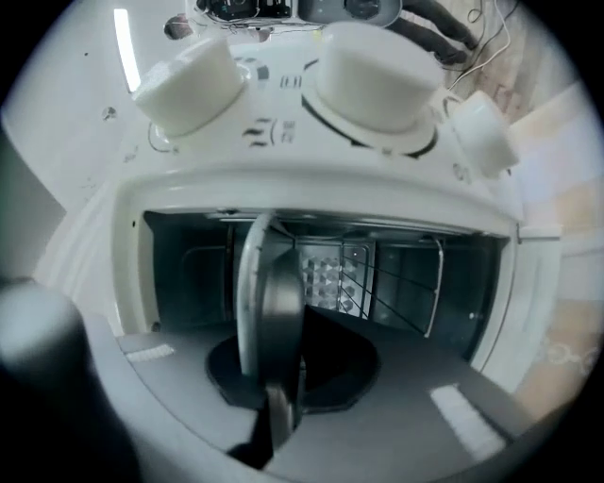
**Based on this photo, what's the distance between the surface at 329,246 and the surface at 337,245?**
roughly 1.5 cm

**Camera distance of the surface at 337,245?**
roughly 28.0 cm

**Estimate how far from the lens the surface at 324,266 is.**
roughly 28.1 cm

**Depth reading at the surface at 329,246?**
roughly 28.0 cm

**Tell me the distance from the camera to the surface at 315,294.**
roughly 28.2 cm

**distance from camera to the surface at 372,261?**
roughly 27.8 cm

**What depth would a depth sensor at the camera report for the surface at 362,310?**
roughly 28.0 cm

